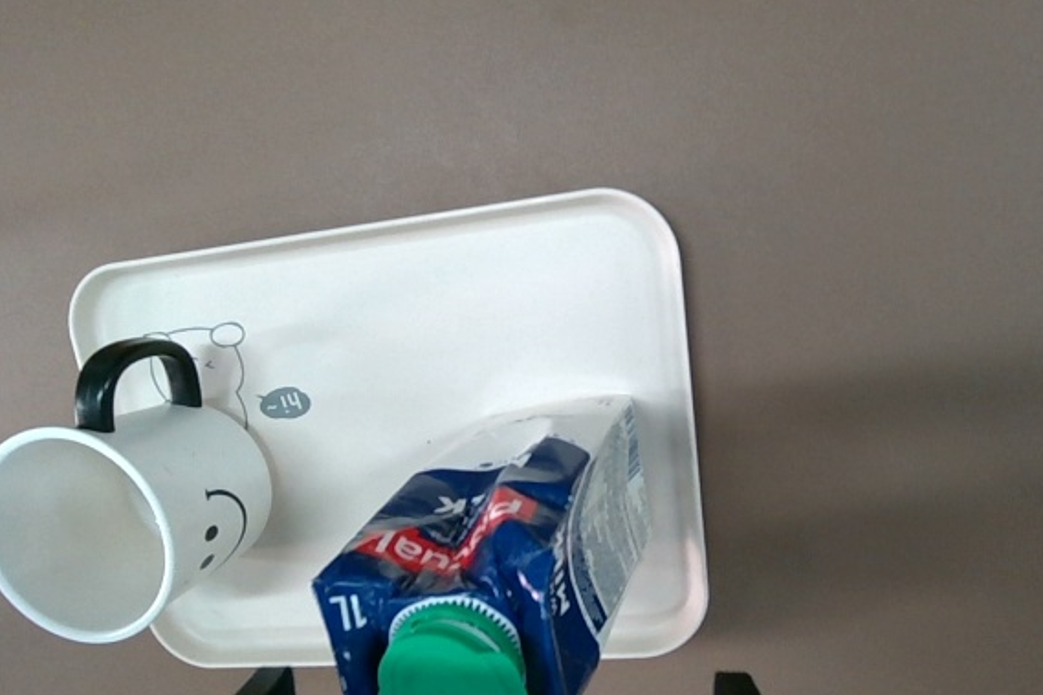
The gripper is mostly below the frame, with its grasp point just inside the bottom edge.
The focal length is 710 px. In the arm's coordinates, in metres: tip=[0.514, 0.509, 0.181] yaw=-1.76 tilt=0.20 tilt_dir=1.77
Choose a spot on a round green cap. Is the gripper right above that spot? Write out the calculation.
Round green cap: at (453, 666)
Spot straight below the gripper: (511, 690)
Gap right in the image ≈ -0.009 m
Gap up in the image ≈ 0.015 m
Image right, in the arm's axes = (cos(yaw), sin(yaw)) = (cos(-1.76), sin(-1.76)) = (-0.188, -0.982)
Image up, in the arm's axes = (-sin(yaw), cos(yaw)) = (0.982, -0.188)
Move = gap right · image right + gap up · image up = -0.009 · (-0.188, -0.982) + 0.015 · (0.982, -0.188) = (0.016, 0.006) m
New position = tip + move = (0.514, 0.509) + (0.016, 0.006) = (0.530, 0.515) m
Length of the move = √(0.016² + 0.006²) = 0.017 m
Lined up (within 0.02 m)? 0.017 < 0.02, so yes
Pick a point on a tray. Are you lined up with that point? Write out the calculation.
Tray: at (356, 345)
Spot straight below the gripper: (511, 690)
Gap right in the image ≈ -0.119 m
Gap up in the image ≈ 0.067 m
Image right, in the arm's axes = (cos(yaw), sin(yaw)) = (cos(-1.76), sin(-1.76)) = (-0.188, -0.982)
Image up, in the arm's axes = (-sin(yaw), cos(yaw)) = (0.982, -0.188)
Move = gap right · image right + gap up · image up = -0.119 · (-0.188, -0.982) + 0.067 · (0.982, -0.188) = (0.088, 0.104) m
New position = tip + move = (0.514, 0.509) + (0.088, 0.104) = (0.602, 0.613) m
Length of the move = √(0.088² + 0.104²) = 0.136 m
Lined up (within 0.02 m)? 0.136 ≥ 0.02, so no
